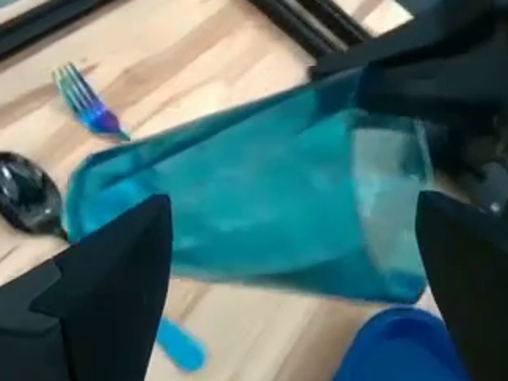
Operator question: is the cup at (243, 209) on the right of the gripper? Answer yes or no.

No.

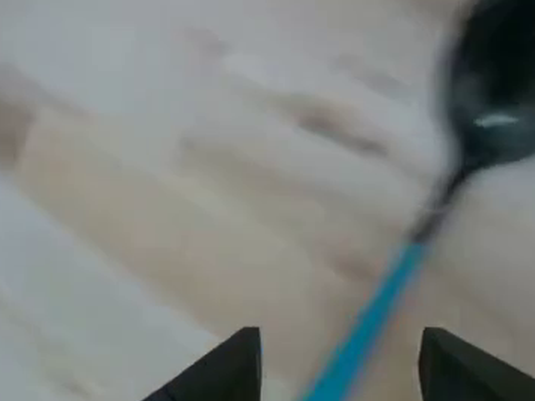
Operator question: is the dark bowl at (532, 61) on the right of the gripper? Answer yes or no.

Yes.

